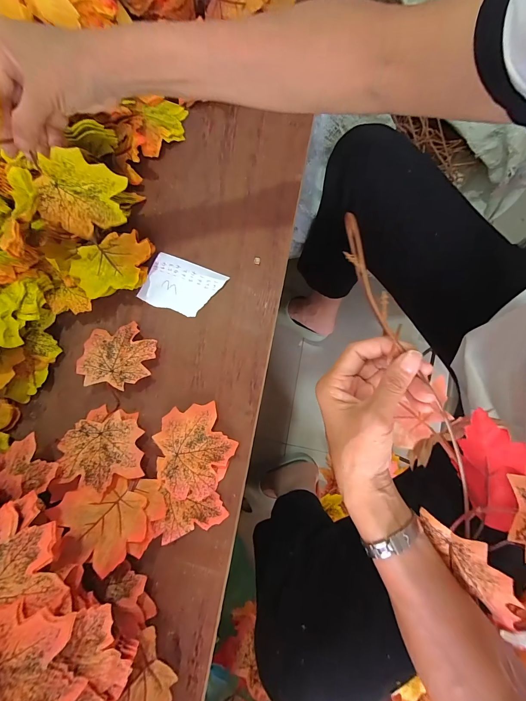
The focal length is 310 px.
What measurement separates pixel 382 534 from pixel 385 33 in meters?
0.378

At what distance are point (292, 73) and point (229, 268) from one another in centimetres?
18.9

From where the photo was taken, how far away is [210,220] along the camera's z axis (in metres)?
0.393

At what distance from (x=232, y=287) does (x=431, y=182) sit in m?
0.265

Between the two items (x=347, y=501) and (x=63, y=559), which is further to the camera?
(x=63, y=559)

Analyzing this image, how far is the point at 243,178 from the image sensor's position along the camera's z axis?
0.405 m

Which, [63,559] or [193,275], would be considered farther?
[193,275]

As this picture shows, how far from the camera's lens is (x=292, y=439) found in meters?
0.775

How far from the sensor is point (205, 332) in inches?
14.21

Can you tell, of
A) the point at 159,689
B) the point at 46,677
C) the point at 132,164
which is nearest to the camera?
the point at 46,677

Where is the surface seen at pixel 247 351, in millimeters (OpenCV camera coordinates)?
(-18, 1, 349)

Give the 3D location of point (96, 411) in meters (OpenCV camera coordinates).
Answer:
(-0.192, 0.071, 0.352)

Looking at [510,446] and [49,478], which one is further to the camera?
[49,478]

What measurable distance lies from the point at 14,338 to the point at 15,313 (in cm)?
2.8

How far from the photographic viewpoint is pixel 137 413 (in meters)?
0.345

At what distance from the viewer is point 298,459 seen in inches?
27.12

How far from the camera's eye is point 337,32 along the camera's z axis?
236 millimetres

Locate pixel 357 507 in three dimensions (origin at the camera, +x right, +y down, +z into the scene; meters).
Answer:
(0.074, 0.122, 0.238)

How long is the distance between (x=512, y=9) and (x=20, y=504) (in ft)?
1.618

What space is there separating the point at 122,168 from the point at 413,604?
563 mm

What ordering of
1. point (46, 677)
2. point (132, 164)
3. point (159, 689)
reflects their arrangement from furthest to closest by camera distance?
point (132, 164) > point (159, 689) > point (46, 677)

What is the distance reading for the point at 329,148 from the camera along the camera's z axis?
0.506 m

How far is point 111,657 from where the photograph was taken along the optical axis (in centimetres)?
23.5
